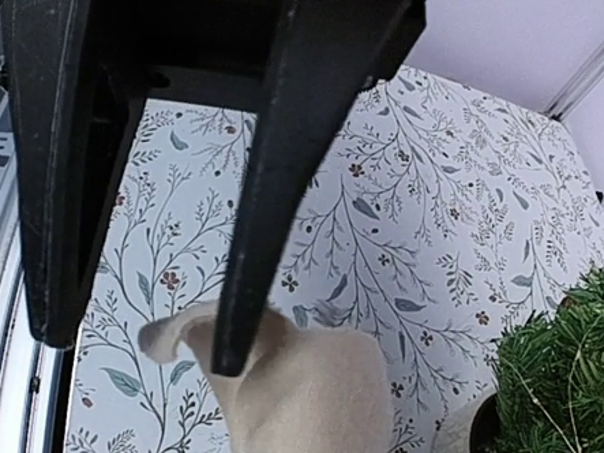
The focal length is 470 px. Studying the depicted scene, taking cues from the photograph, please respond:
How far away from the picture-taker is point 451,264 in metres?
0.48

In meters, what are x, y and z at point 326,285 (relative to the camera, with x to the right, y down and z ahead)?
(0.022, 0.053, 0.415)

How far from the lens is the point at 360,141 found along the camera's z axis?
0.53 m

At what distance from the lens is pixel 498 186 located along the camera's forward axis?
0.58 m

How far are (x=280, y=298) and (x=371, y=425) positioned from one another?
1.032 feet

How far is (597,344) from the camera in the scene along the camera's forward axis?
208 millimetres

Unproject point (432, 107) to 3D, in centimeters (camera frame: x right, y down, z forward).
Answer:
(18.3, -16.8, 62.1)

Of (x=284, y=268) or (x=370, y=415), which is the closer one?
(x=370, y=415)

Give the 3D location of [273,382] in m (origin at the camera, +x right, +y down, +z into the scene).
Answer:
(-0.005, 0.030, 0.086)

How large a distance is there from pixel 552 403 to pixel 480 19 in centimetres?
61.5

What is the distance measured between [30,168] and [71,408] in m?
0.29

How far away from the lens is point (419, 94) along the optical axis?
628 millimetres

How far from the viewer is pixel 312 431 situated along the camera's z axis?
0.08m

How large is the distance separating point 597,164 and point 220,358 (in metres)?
0.83

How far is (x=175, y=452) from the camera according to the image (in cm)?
30.0

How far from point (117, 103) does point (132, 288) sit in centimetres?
28.3

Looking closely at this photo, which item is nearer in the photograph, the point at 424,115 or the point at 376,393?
the point at 376,393

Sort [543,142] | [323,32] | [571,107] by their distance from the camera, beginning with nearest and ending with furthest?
[323,32] < [543,142] < [571,107]

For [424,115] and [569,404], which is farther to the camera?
[424,115]

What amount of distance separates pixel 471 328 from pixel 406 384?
0.335 ft

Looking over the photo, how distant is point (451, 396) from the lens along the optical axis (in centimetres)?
39.6

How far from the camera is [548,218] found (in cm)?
58.3

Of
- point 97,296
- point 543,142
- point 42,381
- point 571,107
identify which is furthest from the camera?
point 571,107
